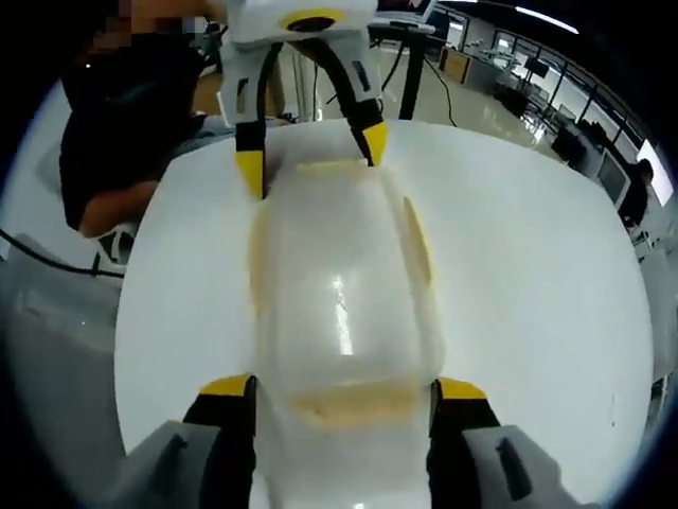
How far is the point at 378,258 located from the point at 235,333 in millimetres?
110

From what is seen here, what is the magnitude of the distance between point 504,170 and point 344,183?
226 mm

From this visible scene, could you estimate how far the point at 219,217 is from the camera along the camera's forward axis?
0.171 metres

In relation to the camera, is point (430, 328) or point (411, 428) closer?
point (411, 428)

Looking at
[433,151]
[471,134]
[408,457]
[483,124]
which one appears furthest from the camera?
[483,124]

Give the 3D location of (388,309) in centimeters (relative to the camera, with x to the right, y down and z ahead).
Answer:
(3.0, 2.4, 13.9)

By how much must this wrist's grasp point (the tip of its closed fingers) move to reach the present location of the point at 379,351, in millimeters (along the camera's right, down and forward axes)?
(12, -7, 0)

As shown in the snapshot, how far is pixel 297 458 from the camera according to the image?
0.098 metres

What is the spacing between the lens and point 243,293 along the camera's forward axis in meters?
0.143

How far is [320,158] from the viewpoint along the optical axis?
20.2 cm

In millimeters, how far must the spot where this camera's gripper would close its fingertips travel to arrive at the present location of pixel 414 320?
44

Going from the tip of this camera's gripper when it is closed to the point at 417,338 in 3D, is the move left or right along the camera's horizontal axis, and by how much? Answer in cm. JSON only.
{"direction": "right", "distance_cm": 3.7}

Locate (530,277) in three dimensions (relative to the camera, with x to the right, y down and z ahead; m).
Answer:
(0.174, 0.005, 0.150)

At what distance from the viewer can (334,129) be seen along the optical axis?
9.02 inches

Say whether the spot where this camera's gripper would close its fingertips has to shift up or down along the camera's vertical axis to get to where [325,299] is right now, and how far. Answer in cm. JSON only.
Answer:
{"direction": "up", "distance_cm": 3.8}

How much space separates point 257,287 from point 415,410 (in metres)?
0.130

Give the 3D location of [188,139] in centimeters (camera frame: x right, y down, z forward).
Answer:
(-45.5, -39.5, 46.0)

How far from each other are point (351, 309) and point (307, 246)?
0.055m

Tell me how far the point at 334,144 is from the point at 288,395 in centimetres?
23.4

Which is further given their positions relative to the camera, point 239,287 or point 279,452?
point 239,287

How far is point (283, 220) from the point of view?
168 mm

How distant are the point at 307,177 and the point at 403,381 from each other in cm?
18.0

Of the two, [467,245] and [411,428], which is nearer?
[411,428]

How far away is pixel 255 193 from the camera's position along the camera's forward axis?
0.561ft

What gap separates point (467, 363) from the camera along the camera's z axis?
0.403 feet

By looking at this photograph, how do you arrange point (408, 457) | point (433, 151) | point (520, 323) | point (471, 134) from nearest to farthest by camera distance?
1. point (408, 457)
2. point (520, 323)
3. point (433, 151)
4. point (471, 134)

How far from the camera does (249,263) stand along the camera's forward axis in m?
0.152
